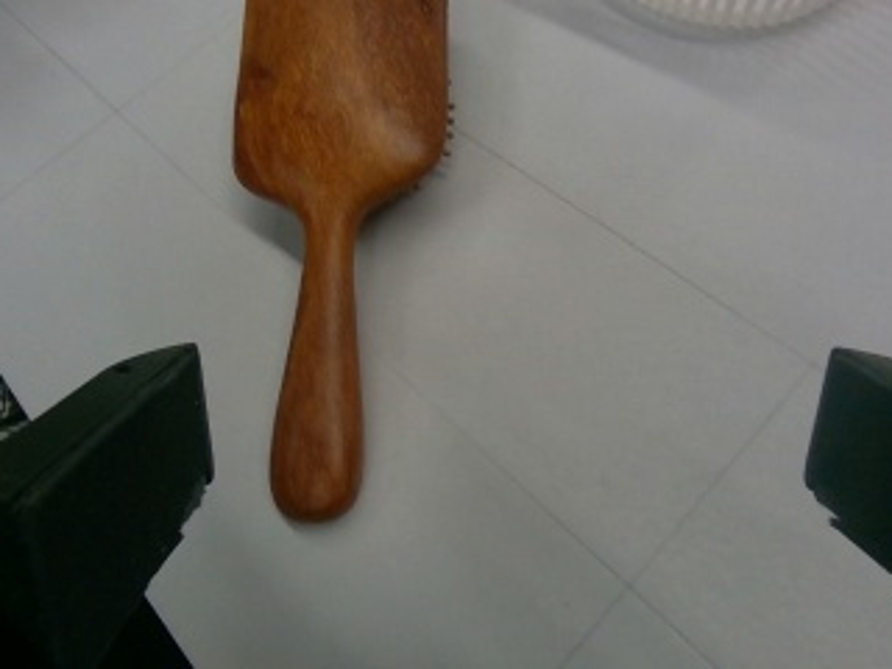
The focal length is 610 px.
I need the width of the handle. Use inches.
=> 1 inch.
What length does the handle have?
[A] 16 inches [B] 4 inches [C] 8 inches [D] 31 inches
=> [B]
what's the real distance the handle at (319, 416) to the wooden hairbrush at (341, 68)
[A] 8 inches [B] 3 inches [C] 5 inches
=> [C]
